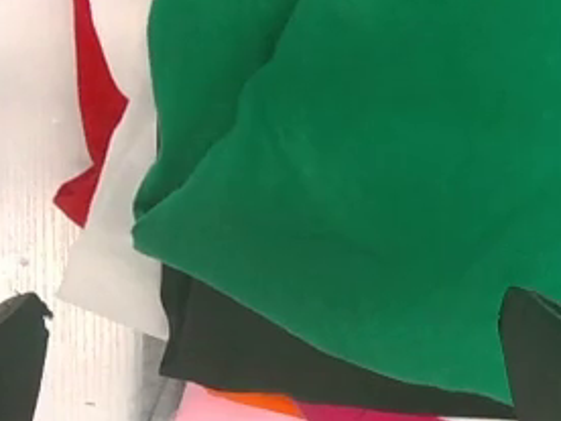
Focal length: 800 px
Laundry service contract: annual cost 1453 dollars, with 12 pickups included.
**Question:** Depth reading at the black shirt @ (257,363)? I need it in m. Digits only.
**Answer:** 0.271

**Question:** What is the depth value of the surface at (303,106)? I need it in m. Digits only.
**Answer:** 0.210

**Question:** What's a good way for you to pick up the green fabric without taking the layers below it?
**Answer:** Pinch only the top layer and lift slowly

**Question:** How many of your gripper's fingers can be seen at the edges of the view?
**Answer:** Two

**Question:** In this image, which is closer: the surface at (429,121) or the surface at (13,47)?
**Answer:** surface at (429,121)

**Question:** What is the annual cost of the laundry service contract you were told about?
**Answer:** 1453 dollars

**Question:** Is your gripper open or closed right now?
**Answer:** Open

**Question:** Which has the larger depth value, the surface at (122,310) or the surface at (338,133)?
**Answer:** surface at (122,310)

